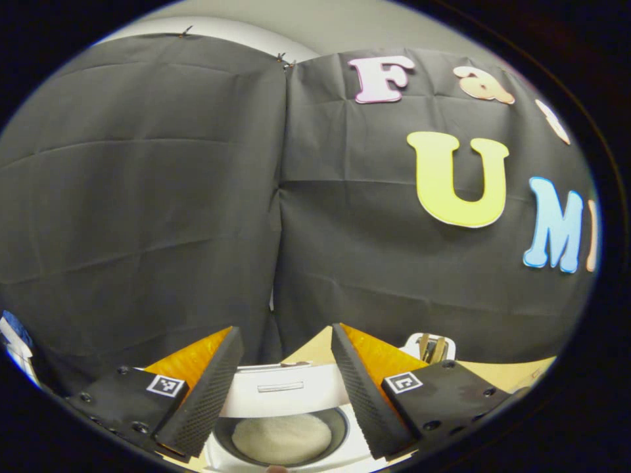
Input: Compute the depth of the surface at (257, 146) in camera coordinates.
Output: About 65.9cm.
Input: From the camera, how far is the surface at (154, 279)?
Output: About 46.7cm.
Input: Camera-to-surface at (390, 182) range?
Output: About 59.7cm.
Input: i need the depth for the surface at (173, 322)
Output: About 51.4cm.
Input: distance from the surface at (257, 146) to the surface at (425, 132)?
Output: About 57.1cm.
